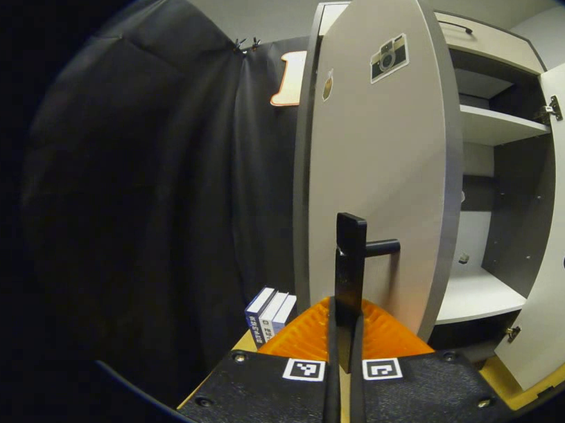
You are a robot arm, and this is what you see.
the cabinet @ (490, 126) distance from point (505, 259) - 15.7 inches.
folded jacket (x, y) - Can't see any folded jacket.
